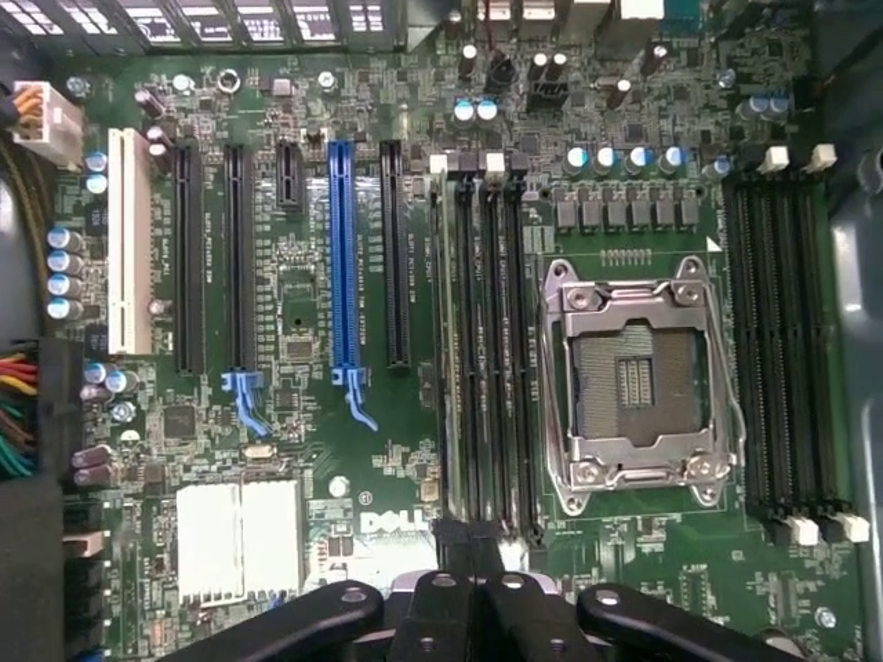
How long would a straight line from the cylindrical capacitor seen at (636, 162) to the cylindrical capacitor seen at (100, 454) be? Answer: 24 cm.
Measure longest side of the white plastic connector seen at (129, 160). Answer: 9 cm.
